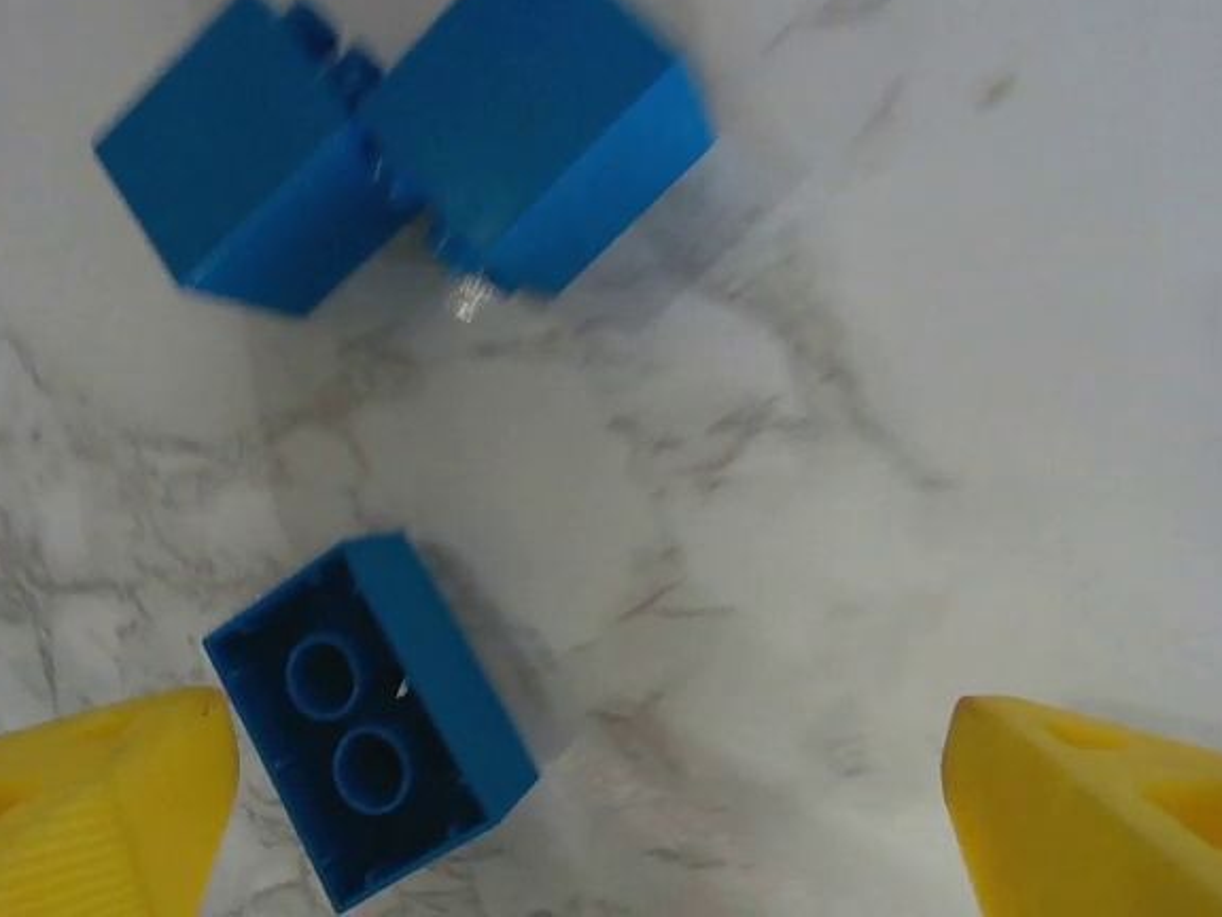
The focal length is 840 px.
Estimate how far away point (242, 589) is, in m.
0.16
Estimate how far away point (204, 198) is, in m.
0.13
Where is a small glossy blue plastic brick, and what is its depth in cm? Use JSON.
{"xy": [374, 748], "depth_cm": 13.2}
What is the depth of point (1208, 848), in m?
0.06
